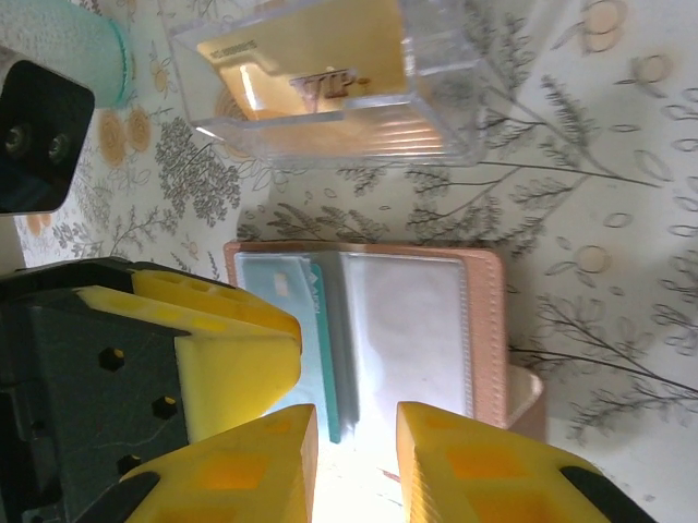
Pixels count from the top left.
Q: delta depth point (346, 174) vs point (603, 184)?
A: 57 millimeters
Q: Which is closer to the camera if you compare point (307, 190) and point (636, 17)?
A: point (636, 17)
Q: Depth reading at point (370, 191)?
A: 178 millimeters
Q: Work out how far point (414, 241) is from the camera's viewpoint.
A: 170 millimeters
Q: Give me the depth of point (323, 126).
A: 145 millimeters
